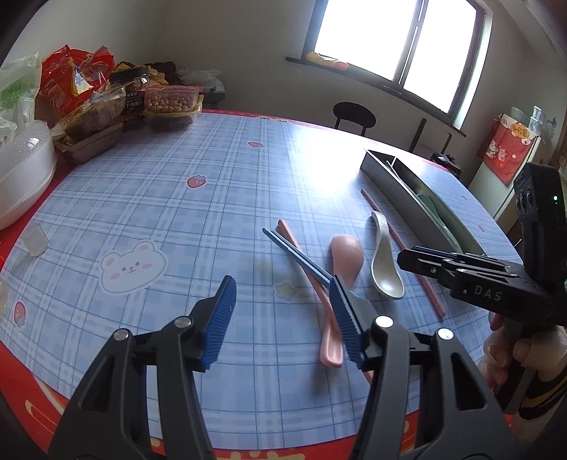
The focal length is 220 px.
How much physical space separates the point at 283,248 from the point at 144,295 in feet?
0.405

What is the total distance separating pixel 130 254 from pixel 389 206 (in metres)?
0.346

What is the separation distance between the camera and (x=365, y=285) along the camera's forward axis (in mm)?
194

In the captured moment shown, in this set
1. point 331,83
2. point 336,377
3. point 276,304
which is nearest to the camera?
point 336,377

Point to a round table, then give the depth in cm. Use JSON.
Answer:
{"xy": [227, 113], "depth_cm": 49.7}

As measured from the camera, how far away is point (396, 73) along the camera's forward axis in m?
1.086

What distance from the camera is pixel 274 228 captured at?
0.226 meters

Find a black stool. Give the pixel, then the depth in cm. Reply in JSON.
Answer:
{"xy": [354, 115], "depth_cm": 103.5}

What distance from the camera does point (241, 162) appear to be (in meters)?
0.314

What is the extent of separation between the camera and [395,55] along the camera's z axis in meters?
0.998

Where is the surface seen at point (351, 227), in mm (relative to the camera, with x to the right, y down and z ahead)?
(82, 0, 255)

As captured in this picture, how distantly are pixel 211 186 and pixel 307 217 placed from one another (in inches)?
4.78

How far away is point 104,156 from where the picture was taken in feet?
0.859

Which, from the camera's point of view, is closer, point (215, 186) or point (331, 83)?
point (215, 186)

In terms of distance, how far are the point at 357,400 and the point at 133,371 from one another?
0.144 metres

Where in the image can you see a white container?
[21, 177]

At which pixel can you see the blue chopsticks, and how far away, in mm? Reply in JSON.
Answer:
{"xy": [296, 257], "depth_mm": 182}

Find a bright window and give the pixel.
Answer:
(397, 42)

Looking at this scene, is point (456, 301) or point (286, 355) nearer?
point (286, 355)

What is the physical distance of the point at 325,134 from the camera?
0.512 meters

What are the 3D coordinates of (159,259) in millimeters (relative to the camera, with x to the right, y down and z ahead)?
(-107, 28, 166)

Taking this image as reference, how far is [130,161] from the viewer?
26.5cm
